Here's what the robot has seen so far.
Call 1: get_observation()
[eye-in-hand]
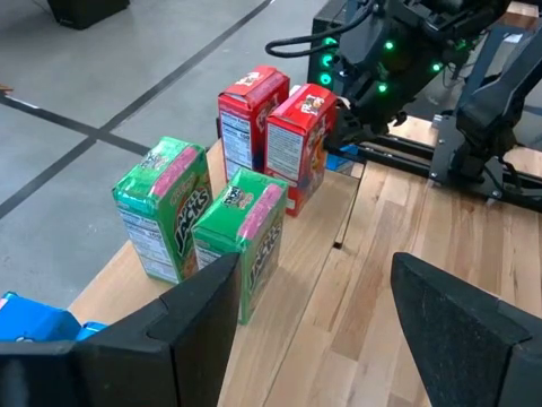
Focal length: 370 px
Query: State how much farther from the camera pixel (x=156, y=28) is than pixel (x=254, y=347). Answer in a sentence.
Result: The gap is 107.8 inches.
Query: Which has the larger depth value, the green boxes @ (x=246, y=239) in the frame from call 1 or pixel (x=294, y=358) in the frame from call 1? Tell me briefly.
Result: Pixel (x=294, y=358) in the frame from call 1.
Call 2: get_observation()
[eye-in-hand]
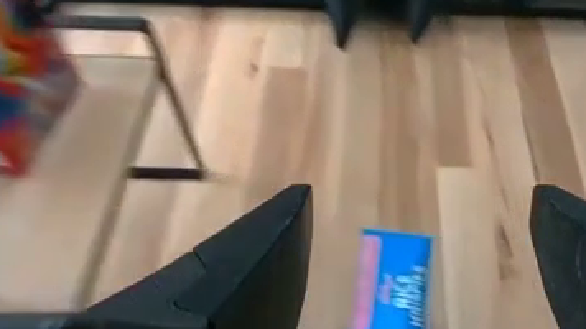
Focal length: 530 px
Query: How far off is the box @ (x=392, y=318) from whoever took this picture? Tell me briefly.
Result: 11.1 inches, roughly.
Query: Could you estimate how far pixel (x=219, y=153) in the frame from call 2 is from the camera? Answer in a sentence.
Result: It's about 19.8 inches away.
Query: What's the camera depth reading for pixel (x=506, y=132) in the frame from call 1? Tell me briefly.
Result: Looks like 21.8 inches.
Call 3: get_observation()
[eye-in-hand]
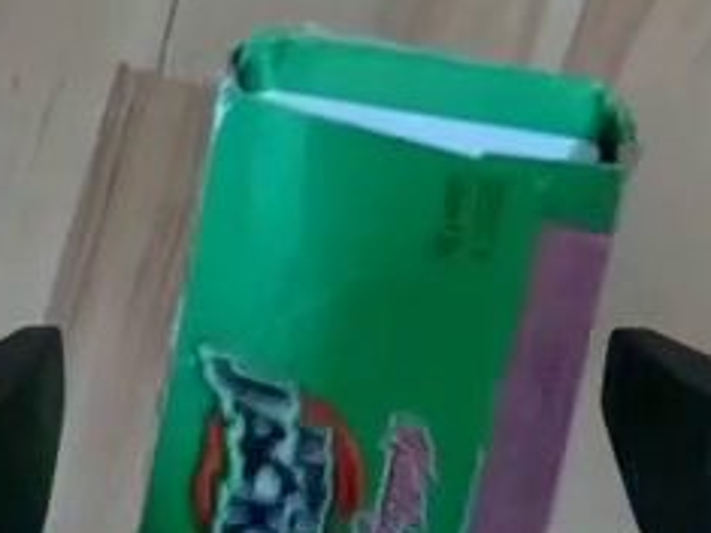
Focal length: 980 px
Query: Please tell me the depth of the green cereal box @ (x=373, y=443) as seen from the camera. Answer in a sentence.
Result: The green cereal box @ (x=373, y=443) sits about 3.4 inches away.
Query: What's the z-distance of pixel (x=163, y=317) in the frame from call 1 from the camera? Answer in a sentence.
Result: It's about 2.6 inches away.
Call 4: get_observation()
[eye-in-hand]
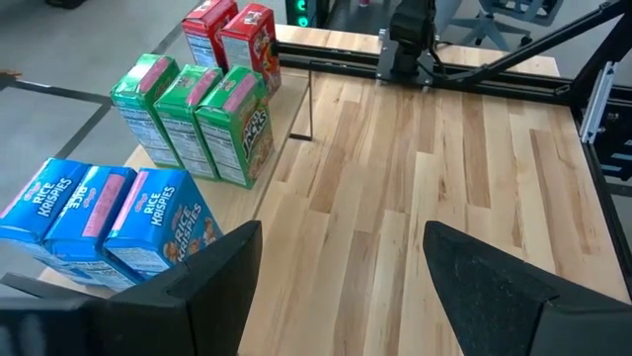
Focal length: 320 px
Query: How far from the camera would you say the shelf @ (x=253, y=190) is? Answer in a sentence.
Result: It's about 15.7 inches away.
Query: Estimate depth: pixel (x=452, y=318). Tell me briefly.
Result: About 3.5 inches from the camera.
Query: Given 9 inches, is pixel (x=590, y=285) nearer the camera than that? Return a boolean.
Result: false
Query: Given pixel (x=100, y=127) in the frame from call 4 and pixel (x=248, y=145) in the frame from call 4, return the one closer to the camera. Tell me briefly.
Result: Pixel (x=248, y=145) in the frame from call 4.
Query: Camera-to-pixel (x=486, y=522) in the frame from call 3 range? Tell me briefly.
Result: Around 3.5 inches.
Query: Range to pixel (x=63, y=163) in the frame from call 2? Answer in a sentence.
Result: The depth is 12.8 inches.
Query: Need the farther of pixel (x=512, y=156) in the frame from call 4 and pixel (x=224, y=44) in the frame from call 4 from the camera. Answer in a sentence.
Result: Pixel (x=512, y=156) in the frame from call 4 lies farther out.
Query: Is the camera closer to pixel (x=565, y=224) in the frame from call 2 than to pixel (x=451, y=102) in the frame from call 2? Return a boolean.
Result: true
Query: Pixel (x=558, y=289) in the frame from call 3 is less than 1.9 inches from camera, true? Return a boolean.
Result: false
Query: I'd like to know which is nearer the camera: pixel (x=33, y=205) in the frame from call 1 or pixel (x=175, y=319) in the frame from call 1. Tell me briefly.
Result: pixel (x=175, y=319) in the frame from call 1
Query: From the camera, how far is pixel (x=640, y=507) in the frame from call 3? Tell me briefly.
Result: Maybe 4.1 inches.
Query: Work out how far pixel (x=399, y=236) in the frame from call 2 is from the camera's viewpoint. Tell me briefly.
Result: Looks like 12.1 inches.
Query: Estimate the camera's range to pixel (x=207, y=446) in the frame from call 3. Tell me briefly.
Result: Approximately 3.4 inches.
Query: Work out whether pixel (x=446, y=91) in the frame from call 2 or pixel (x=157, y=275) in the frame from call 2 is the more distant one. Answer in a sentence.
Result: Pixel (x=446, y=91) in the frame from call 2 is more distant.
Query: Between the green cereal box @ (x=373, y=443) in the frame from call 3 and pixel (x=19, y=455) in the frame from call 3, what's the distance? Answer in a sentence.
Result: My estimate is 1.3 inches.
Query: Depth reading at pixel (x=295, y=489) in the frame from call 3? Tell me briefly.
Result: Roughly 3.4 inches.
